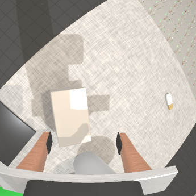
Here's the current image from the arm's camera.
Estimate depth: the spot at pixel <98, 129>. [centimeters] 23.2
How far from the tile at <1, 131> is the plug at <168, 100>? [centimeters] 30.8
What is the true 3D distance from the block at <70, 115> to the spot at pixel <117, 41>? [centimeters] 14.7
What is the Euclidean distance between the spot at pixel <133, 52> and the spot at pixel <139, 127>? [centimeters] 13.8
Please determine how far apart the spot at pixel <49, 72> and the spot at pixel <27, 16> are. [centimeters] 9.7
